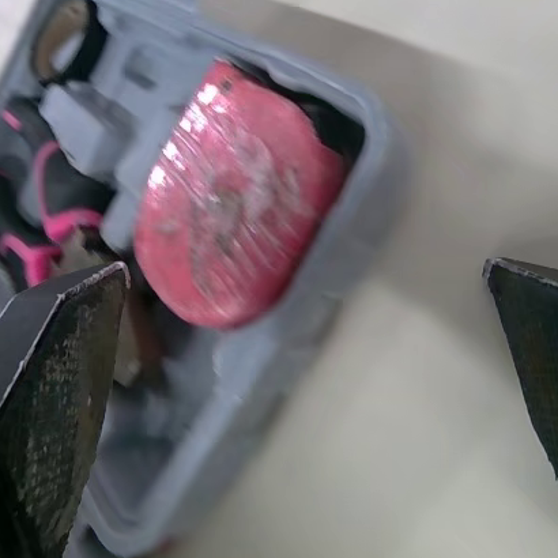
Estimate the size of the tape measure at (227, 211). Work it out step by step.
Real size ≈ 5.2 cm
Endpoints: (173, 309), (290, 101)
Apparent size = √((290 − 173)² + (309 − 101)²) = 239 px
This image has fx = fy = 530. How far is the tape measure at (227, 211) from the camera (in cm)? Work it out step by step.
Depth = focal length × real size ÷ apparent size = 530 × 5.2 ÷ 239 = 11.5 cm
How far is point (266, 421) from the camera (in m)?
0.12
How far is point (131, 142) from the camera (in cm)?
16.4
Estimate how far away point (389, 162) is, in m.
0.10
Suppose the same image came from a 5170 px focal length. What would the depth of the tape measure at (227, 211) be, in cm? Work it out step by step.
Depth = focal length × real size ÷ apparent size = 5170 × 5.2 ÷ 239 = 112.5 cm
